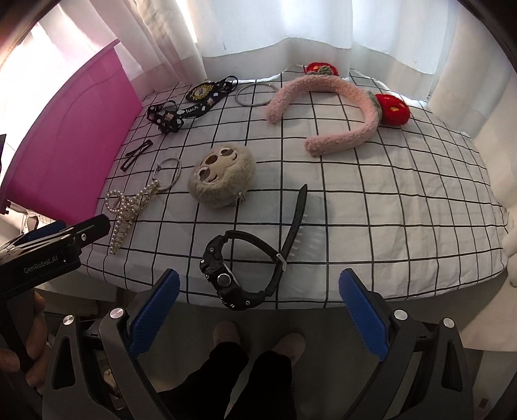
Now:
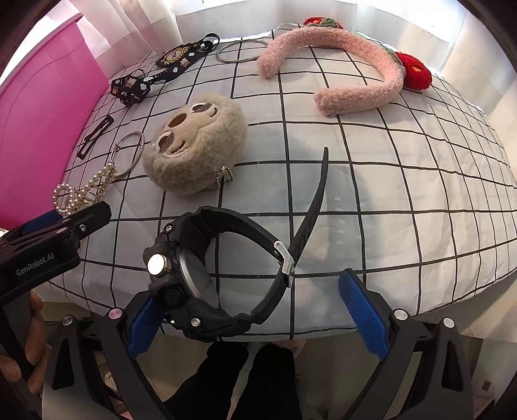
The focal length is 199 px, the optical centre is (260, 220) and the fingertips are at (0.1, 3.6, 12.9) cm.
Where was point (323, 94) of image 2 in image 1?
[309, 141]
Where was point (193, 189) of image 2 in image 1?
[220, 205]
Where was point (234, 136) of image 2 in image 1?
[247, 174]
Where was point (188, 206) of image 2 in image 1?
[215, 216]
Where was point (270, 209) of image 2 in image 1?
[267, 220]
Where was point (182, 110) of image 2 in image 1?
[214, 151]
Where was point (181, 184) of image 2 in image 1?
[213, 201]
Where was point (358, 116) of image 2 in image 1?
[337, 155]
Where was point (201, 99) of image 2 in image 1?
[226, 145]
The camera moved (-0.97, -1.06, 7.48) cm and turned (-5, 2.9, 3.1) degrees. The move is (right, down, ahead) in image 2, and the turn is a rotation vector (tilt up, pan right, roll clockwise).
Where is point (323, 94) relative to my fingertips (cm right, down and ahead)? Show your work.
In image 1: (309, 141)
Lens distortion: too large to triangulate
Depth by eye: about 12.9 cm
Right of the camera: about 5.1 cm
Down from the camera: about -10.1 cm
From the fingertips = (right, down, depth) - fingertips = (5.1, -10.1, 12.9) - (0.1, 3.6, 12.9) = (5.0, -13.7, 0.0) cm
Between the fingers? no
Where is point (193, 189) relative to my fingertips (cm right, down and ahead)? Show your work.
In image 1: (220, 205)
Lens distortion: too large to triangulate
Depth by eye: about 12.0 cm
Right of the camera: about -4.2 cm
Down from the camera: about -2.0 cm
From the fingertips = (right, down, depth) - fingertips = (-4.2, -2.0, 12.0) - (0.1, 3.6, 12.9) = (-4.3, -5.6, -0.9) cm
Between the fingers? no
